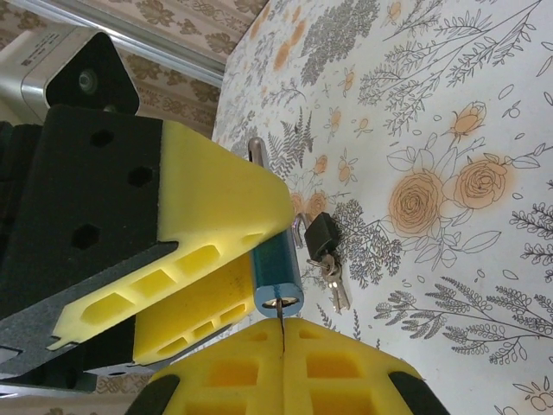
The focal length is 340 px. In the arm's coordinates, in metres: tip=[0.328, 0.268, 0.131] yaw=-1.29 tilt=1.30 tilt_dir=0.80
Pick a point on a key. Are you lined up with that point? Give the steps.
Key: at (282, 326)
Where the gripper would land if lowered straight down: (283, 335)
Offset right in the picture ≈ 0.009 m
Offset up in the picture ≈ 0.000 m
Picture right, in the arm's axes = (cos(yaw), sin(yaw)) = (cos(-1.29), sin(-1.29)) = (0.277, -0.961)
Picture up, in the arm's axes = (-sin(yaw), cos(yaw)) = (0.961, 0.277)
Move = offset right * picture right + offset up * picture up = 0.009 * (0.277, -0.961) + 0.000 * (0.961, 0.277) = (0.002, -0.009) m
Target = tip + move = (0.328, 0.268) + (0.002, -0.009) = (0.330, 0.259) m
Distance to move = sqrt(0.002^2 + (-0.009)^2) = 0.009 m
Lined up (within 0.02 m)? 0.009 < 0.02, so yes
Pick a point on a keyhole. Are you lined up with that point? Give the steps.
Keyhole: at (279, 303)
Where the gripper would land if lowered straight down: (283, 335)
Offset right in the picture ≈ -0.002 m
Offset up in the picture ≈ 0.009 m
Picture right, in the arm's axes = (cos(yaw), sin(yaw)) = (cos(-1.29), sin(-1.29)) = (0.277, -0.961)
Picture up, in the arm's axes = (-sin(yaw), cos(yaw)) = (0.961, 0.277)
Move = offset right * picture right + offset up * picture up = -0.002 * (0.277, -0.961) + 0.009 * (0.961, 0.277) = (0.008, 0.004) m
Target = tip + move = (0.328, 0.268) + (0.008, 0.004) = (0.336, 0.272) m
Distance to move = sqrt(0.008^2 + 0.004^2) = 0.009 m
Lined up (within 0.02 m)? 0.009 < 0.02, so yes
